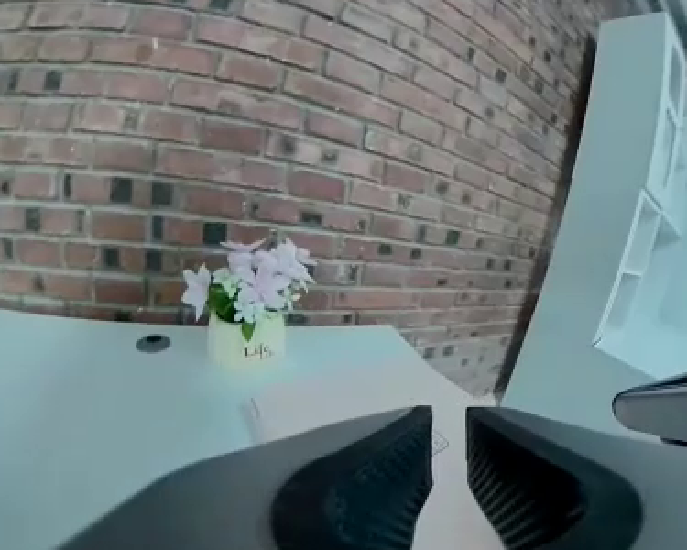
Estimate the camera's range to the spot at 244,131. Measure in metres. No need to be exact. I'd estimate 0.49 metres.
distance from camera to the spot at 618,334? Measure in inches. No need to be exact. Maybe 26 inches.
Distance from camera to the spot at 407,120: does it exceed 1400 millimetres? No
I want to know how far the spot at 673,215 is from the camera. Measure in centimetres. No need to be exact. Its depth is about 65 centimetres.
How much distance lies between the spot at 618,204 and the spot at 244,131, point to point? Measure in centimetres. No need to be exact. Around 96 centimetres.
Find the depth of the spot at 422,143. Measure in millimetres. 578 millimetres.
